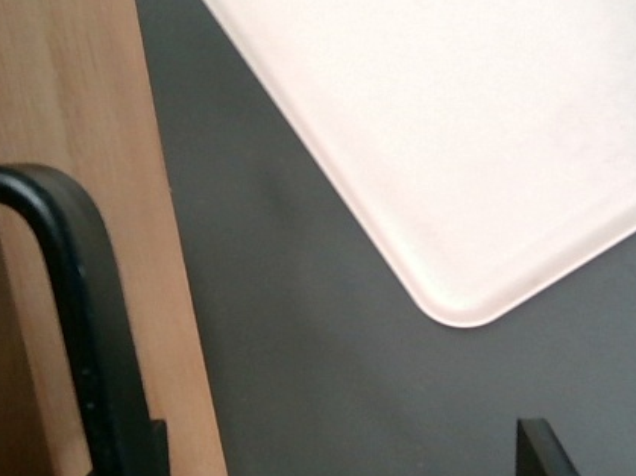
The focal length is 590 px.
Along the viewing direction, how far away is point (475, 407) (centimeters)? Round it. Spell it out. Thirty-eight centimetres
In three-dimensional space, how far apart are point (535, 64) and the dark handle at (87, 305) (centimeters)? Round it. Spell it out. Thirty centimetres
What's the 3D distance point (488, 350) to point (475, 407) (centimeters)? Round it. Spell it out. Four centimetres
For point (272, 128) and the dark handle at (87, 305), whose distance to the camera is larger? Point (272, 128)
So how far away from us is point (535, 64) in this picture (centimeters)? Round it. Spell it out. Thirty-three centimetres
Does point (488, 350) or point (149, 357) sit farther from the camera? Point (488, 350)
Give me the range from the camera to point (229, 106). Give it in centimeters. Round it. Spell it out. Thirty-eight centimetres
